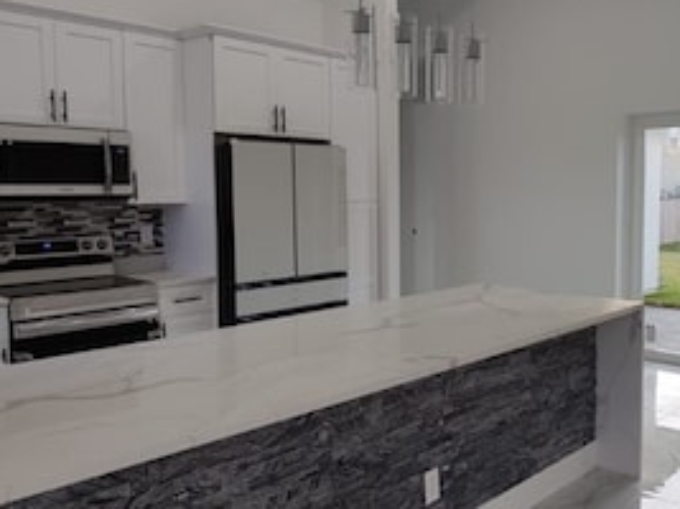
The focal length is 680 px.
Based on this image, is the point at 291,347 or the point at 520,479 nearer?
the point at 291,347

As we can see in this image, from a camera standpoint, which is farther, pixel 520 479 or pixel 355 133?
pixel 355 133

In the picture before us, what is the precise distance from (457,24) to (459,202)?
1.62m

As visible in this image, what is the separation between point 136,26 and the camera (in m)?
4.26

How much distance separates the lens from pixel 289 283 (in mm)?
4503

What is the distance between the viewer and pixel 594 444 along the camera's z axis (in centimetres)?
322

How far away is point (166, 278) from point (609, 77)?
3.45 m

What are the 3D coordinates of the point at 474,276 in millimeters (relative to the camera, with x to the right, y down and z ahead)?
(1270, 193, 6122)

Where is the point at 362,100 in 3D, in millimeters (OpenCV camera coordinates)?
(206, -1107, 4909)

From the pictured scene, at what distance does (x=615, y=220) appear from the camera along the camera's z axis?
4993 millimetres

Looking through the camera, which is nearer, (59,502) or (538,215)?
(59,502)

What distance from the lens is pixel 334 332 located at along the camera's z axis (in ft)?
8.20

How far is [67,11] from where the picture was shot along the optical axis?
4.14 meters

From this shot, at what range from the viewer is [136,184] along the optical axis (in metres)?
4.33

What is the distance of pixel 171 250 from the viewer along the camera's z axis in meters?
4.72

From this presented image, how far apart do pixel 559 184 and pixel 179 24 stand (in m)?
3.02

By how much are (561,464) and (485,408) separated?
0.73 meters

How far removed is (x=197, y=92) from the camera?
436 cm

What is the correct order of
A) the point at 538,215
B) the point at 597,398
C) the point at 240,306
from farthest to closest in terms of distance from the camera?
the point at 538,215, the point at 240,306, the point at 597,398

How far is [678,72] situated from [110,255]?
158 inches

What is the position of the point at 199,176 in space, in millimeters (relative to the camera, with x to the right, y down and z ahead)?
(-794, -484, 4421)

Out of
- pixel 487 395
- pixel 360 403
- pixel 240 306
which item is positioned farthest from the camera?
pixel 240 306

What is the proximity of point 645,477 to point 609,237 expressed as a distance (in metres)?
2.37
